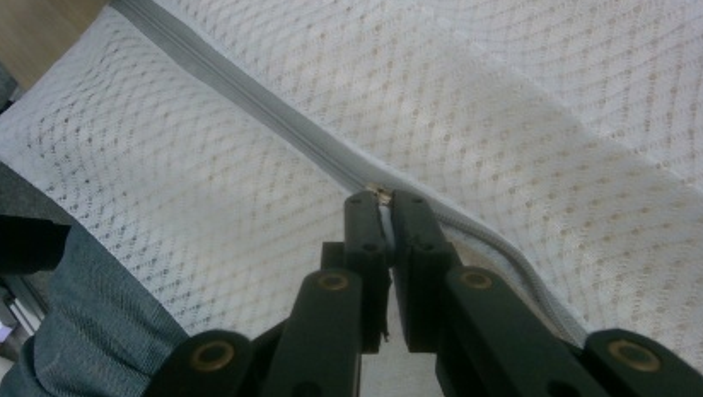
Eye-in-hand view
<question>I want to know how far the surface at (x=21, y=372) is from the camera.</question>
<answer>It's about 25.0 cm away.</answer>
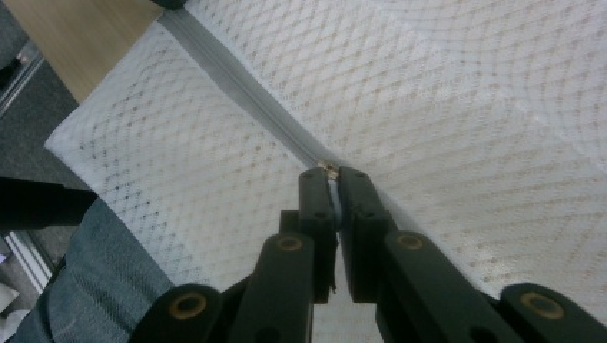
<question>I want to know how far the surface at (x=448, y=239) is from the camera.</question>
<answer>It's about 12.7 cm away.</answer>
